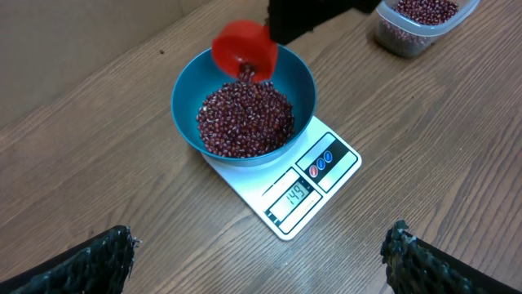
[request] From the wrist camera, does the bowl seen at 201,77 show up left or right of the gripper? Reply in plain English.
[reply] For alignment with the bowl seen at 201,77, the direction of travel is left.
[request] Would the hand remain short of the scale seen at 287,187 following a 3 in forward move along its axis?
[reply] yes
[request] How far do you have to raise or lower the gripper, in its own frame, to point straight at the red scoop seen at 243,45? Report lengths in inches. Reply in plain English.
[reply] The TCP, moving up or down in the gripper's frame to center on the red scoop seen at 243,45, needs to go 2.0 in up.
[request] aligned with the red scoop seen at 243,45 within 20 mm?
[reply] no
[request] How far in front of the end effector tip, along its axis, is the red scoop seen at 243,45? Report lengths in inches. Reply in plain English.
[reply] Moving straight along its axis, the tool tip reaches the level of the red scoop seen at 243,45 after 7.6 in.
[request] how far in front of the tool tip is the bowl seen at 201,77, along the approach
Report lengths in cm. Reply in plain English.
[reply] Along the tool axis, the bowl seen at 201,77 sits beyond the tool tip by 28.1 cm.
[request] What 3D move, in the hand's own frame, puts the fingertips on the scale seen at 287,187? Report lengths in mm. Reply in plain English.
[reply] In the gripper's own frame, the offset from the fingertips to the scale seen at 287,187 is 32 mm to the right, 120 mm down and 210 mm forward.
